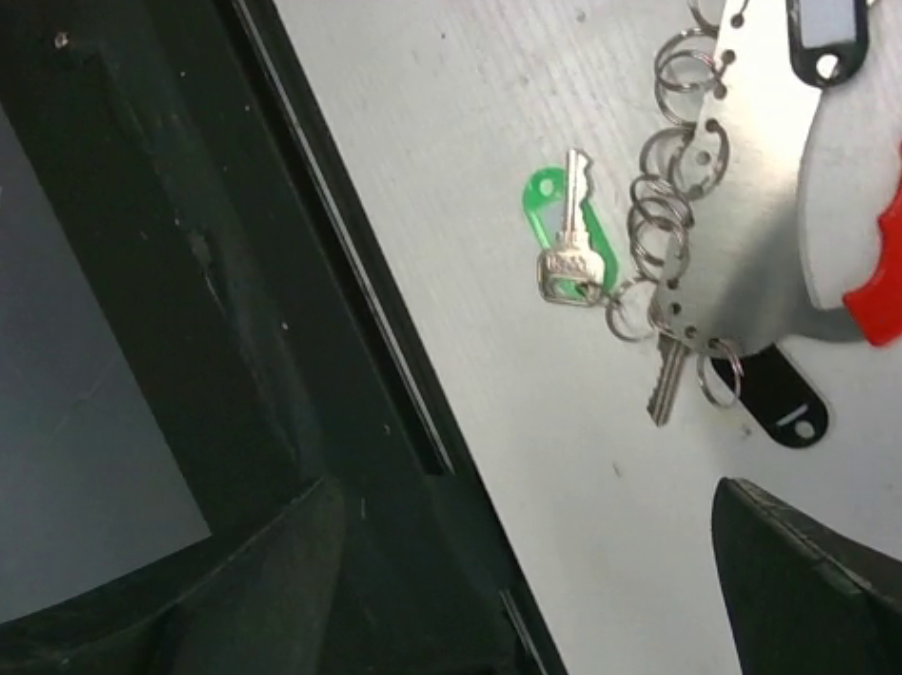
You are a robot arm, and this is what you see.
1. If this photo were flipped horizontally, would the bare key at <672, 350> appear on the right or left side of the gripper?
left
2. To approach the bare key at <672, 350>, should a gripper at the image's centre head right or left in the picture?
right
